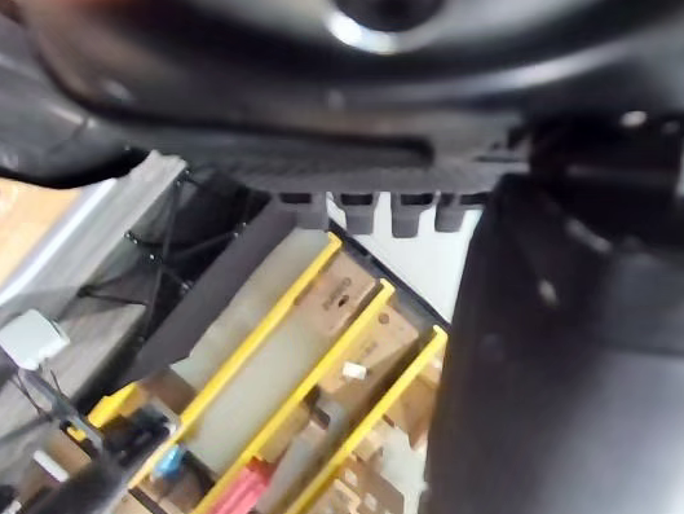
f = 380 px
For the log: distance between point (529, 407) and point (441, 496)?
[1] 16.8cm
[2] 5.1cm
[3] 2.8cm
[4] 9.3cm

3

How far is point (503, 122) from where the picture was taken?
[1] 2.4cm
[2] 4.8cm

2

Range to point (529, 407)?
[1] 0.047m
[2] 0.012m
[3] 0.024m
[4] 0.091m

1

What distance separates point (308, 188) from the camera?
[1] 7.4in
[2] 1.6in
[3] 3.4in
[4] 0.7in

3

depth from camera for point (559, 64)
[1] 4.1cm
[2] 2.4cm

1

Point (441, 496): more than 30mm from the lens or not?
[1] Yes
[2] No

1

